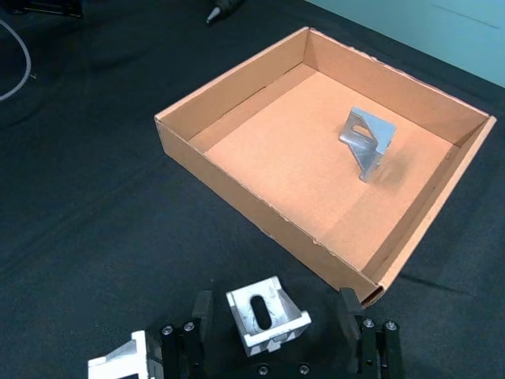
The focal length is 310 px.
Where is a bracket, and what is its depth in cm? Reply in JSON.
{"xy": [368, 148], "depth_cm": 26.2}
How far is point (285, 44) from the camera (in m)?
0.312
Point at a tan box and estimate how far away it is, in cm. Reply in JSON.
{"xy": [255, 133], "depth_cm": 28.6}
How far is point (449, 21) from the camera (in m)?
0.573
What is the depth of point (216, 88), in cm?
27.0
